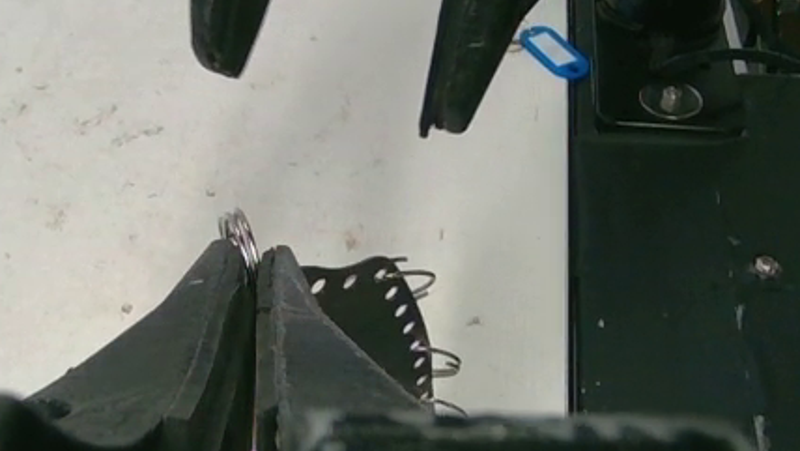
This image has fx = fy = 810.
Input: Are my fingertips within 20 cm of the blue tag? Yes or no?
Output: no
